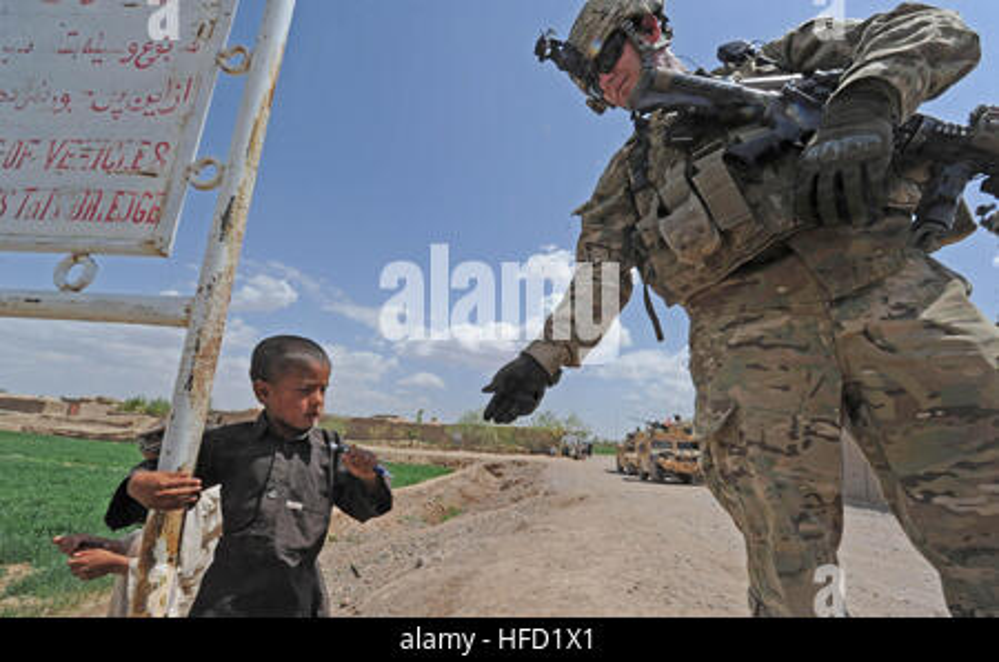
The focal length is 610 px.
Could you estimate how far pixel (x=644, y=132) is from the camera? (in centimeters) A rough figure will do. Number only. 124
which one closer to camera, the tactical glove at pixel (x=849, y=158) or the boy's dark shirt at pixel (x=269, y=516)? tactical glove
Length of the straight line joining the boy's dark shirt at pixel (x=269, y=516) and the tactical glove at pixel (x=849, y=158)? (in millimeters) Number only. 1050
